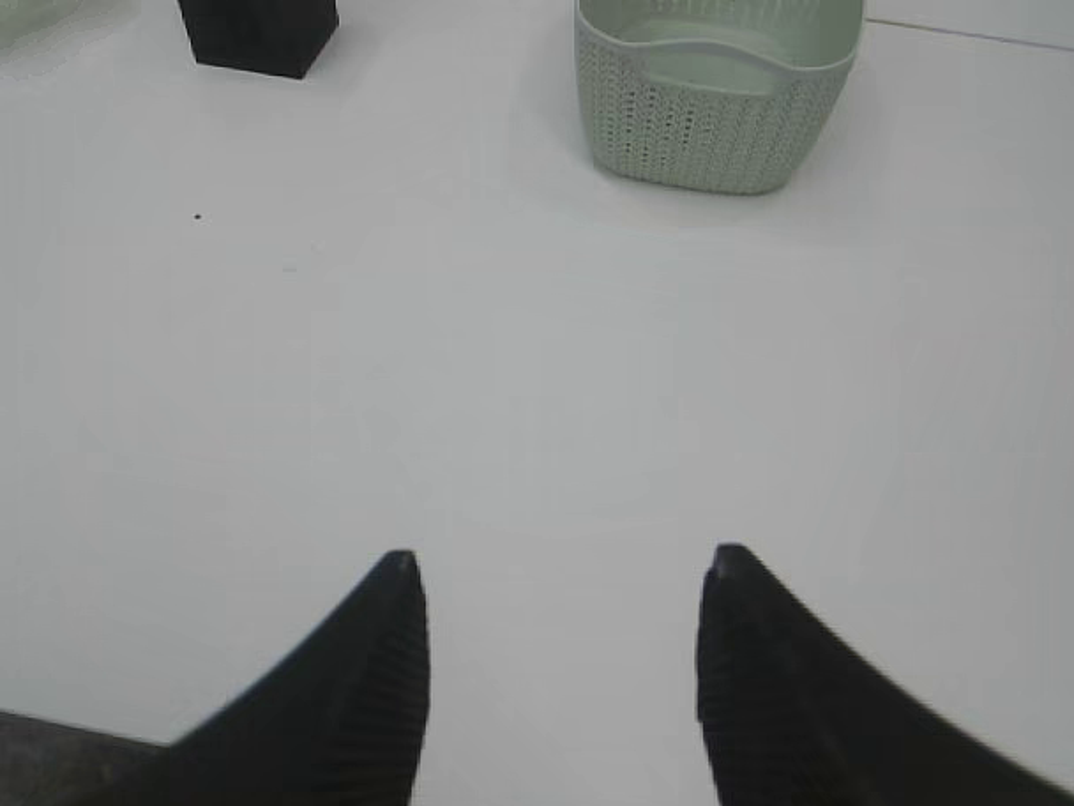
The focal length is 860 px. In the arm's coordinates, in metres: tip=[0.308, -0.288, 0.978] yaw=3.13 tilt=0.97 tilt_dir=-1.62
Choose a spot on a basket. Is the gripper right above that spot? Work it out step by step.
Basket: at (709, 96)
Going straight down, the gripper lands at: (517, 785)
Gap right in the image ≈ 0.092 m
Gap up in the image ≈ 0.317 m
Image right, in the arm's axes = (cos(yaw), sin(yaw)) = (cos(3.13), sin(3.13)) = (-1.000, 0.012)
Image up, in the arm's axes = (-sin(yaw), cos(yaw)) = (-0.012, -1.000)
Move = gap right × image right + gap up × image up = 0.092 × (-1.000, 0.012) + 0.317 × (-0.012, -1.000) = (-0.096, -0.316) m
Target = tip + move = (0.308, -0.288) + (-0.096, -0.316) = (0.212, -0.604) m
Distance to move = √((-0.096)² + (-0.316)²) = 0.330 m
Lined up (within 0.02 m)? 0.330 ≥ 0.02, so no
